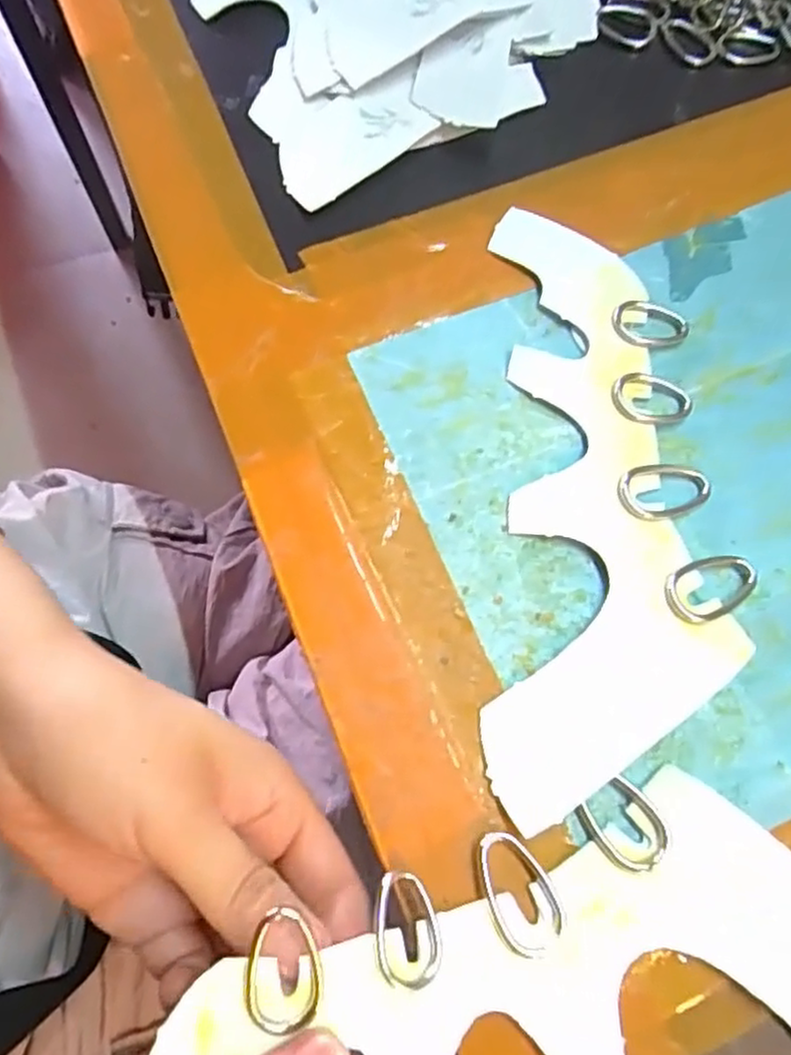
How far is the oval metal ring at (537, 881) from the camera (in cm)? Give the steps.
Endpoints: (497, 831), (538, 957)
Real size: about 3.8 cm
Apparent size = sqrt((538 - 497)^2 + (957 - 831)^2) = 133 px
Focal length: about 700 px
Depth = focal length * real size / apparent size = 700 * 3.8 / 133 = 20.0 cm
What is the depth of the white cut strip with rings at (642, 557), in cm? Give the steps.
Endpoints: (539, 215), (531, 839)
Real size: about 21.9 cm
Apparent size = sqrt((539 - 531)^2 + (839 - 215)^2) = 624 px
Depth = focal length * real size / apparent size = 700 * 21.9 / 624 = 24.6 cm
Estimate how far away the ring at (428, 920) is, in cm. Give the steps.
Endpoints: (409, 872), (408, 988)
Real size: about 3.2 cm
Apparent size = sqrt((409 - 408)^2 + (988 - 872)^2) = 116 px
Depth = focal length * real size / apparent size = 700 * 3.2 / 116 = 19.3 cm
